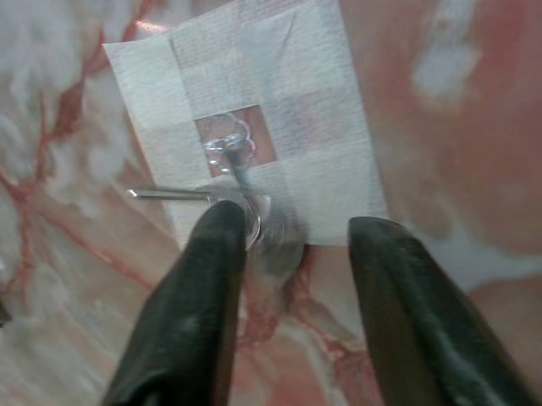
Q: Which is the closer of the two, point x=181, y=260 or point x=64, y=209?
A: point x=181, y=260
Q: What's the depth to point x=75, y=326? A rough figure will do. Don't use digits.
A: two hundred sixty-four millimetres
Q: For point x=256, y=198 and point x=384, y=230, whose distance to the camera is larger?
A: point x=256, y=198
